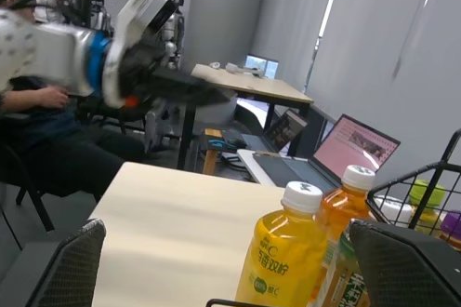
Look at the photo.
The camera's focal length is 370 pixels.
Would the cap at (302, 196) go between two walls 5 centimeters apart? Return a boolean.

true

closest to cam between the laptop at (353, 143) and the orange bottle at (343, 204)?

Depth-wise, of the laptop at (353, 143) and the orange bottle at (343, 204), the nearer is the orange bottle.

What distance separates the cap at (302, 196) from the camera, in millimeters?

The cap at (302, 196) sits 297 millimeters from the camera.

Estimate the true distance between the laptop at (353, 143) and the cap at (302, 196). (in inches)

Measured point to point, the laptop at (353, 143) and the cap at (302, 196) are 42.1 inches apart.

